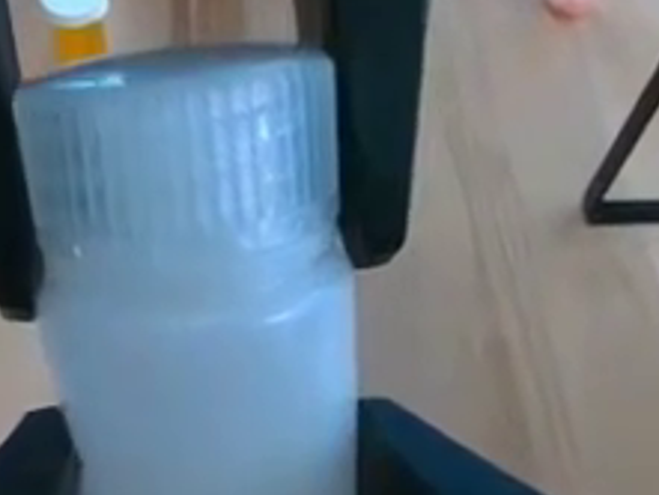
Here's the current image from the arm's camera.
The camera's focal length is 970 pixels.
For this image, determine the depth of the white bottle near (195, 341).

8.8 centimetres

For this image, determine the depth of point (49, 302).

9.1 centimetres

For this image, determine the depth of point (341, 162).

9.8 centimetres

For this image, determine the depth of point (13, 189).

8.8 centimetres

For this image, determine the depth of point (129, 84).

8.3 centimetres

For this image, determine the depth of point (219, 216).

8.6 centimetres

